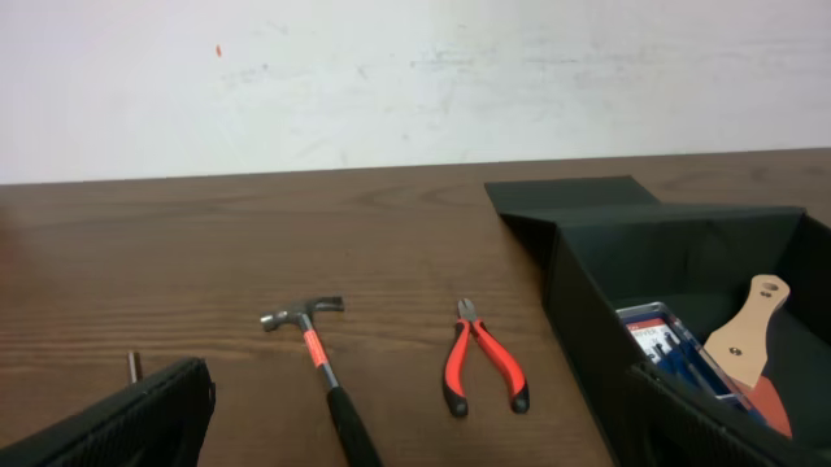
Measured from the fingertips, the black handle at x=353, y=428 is 18.7 centimetres away.
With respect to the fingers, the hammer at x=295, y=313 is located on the left.
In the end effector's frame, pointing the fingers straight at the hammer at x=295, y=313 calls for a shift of 10.0 centimetres left and 13.6 centimetres down.
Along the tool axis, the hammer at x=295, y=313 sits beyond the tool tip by 20.8 centimetres.
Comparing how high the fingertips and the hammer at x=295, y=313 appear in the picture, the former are lower.
